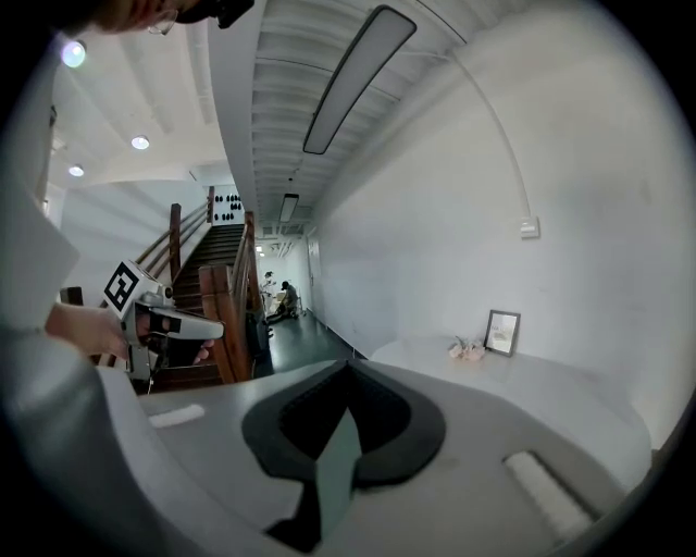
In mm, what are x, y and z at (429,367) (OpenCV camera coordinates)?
(363, 404, 639)

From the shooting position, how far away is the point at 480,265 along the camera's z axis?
28.76 inches

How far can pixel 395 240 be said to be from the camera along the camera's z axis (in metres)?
1.311

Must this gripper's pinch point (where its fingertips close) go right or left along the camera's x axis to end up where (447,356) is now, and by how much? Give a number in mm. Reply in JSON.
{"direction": "right", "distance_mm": 496}

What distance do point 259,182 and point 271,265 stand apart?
317.0 centimetres

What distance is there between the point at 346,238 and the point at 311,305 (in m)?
2.696

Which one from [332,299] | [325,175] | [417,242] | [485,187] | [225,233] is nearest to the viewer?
[485,187]

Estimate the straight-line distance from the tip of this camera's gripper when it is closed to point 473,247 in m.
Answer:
0.970

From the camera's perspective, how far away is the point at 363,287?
1.826 meters

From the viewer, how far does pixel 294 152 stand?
1.581 meters

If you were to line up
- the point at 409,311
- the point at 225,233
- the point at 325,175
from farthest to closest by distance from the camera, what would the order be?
the point at 225,233 → the point at 325,175 → the point at 409,311

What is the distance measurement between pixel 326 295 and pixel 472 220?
2617mm

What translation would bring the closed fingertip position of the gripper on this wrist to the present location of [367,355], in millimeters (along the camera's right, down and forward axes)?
(237, 904, 1787)

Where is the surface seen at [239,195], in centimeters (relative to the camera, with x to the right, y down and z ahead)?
(-153.2, -116.3, 191.9)

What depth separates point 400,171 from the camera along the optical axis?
3.731 feet

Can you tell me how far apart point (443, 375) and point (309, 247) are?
12.041 feet

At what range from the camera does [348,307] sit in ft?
7.322

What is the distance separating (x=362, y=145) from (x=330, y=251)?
1.611 metres

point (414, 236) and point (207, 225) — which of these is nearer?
point (414, 236)

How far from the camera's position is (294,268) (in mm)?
4923

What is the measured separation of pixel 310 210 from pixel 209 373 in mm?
3414

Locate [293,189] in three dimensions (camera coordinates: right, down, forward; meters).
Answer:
(-0.922, -1.465, 2.464)

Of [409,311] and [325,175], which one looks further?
[325,175]

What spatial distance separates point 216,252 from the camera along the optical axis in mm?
2855

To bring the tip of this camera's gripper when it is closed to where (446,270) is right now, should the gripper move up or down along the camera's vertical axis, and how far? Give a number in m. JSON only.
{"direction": "up", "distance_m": 0.098}

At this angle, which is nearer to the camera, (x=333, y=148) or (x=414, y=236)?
(x=414, y=236)

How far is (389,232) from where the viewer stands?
1.358 m
